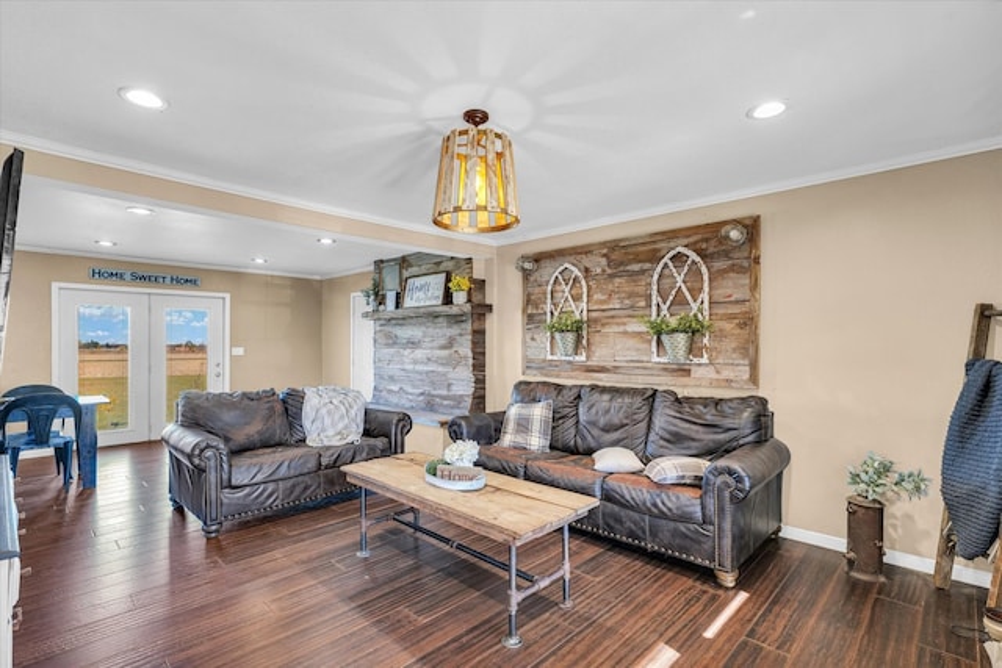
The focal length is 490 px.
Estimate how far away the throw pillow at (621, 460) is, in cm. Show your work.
Edge pixels: (592, 465), (645, 465)
Real size ~ 35.6 cm
Size in pixels = 645 - 592 = 53 px
Distance from the camera = focal length * real size / size in pixels = 490 * 35.6 / 53 = 329.1 cm
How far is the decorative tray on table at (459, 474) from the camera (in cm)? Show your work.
Edge pixels: (425, 471), (485, 482)
Real size ~ 34.5 cm
Size in pixels = sqrt((485 - 425)**2 + (482 - 471)**2) = 61 px
Distance from the camera = focal length * real size / size in pixels = 490 * 34.5 / 61 = 277.1 cm
